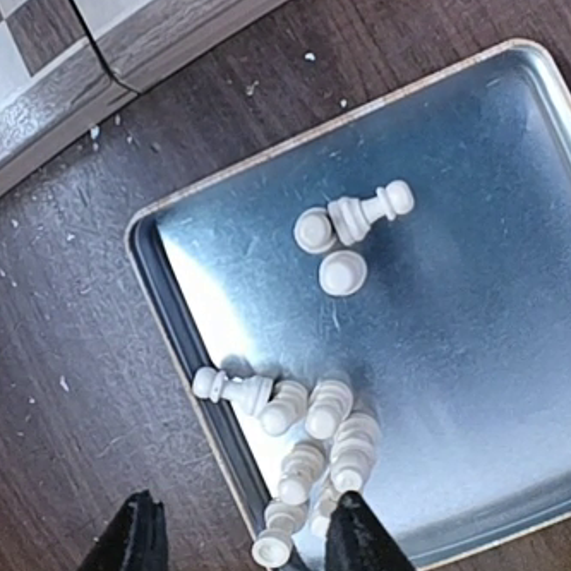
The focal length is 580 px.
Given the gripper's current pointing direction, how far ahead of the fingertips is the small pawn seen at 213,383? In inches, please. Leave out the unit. 3.8
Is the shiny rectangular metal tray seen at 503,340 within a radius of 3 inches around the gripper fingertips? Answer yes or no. No.
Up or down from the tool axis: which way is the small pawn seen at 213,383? down
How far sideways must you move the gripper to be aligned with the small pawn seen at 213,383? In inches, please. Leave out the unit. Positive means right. -0.4
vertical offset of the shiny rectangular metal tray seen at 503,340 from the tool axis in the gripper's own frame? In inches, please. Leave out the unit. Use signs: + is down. 1.3
